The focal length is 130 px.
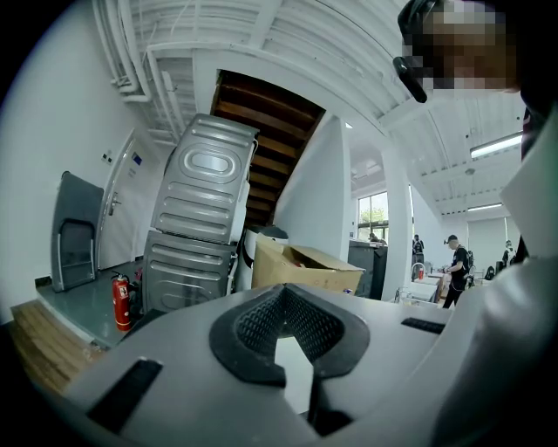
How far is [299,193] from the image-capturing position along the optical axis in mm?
1805

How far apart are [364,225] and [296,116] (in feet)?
16.566

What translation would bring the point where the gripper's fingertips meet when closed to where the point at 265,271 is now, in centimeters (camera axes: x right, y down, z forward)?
(-8.9, 21.3, 56.9)

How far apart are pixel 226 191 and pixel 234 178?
96mm

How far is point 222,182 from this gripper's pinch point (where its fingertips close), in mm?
769

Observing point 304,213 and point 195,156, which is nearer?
point 195,156

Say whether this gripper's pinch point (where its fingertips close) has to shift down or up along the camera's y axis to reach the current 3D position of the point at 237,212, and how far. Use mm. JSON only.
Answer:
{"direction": "up", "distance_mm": 109}

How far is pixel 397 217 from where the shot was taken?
122.2 cm

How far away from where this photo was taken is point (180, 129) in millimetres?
1485

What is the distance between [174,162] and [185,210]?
305mm

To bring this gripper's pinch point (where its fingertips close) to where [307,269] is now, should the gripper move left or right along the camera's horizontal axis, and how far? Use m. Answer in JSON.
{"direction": "right", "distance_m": 0.113}

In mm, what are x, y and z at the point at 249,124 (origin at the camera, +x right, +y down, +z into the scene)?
(-365, -1154, 1332)

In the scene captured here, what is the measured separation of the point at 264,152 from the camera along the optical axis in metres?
1.633

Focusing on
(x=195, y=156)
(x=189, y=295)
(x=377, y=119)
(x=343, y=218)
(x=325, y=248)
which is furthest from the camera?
(x=377, y=119)

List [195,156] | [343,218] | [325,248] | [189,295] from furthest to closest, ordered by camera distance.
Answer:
[325,248] → [343,218] → [195,156] → [189,295]

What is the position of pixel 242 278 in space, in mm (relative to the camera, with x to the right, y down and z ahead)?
(-412, 615, 1340)

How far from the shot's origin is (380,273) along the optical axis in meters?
1.339

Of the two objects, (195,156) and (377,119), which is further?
(377,119)

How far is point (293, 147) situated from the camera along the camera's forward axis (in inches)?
66.13

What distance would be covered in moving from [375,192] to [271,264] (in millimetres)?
5103

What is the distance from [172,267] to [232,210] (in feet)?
1.537

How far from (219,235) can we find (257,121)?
4.449ft

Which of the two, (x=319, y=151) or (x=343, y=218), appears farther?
(x=319, y=151)

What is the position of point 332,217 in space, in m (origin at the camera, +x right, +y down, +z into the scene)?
(0.460, -0.034, 1.120)

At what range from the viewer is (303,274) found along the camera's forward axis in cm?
56.6

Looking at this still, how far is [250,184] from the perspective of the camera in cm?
204.7

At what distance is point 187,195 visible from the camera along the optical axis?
25.38 inches
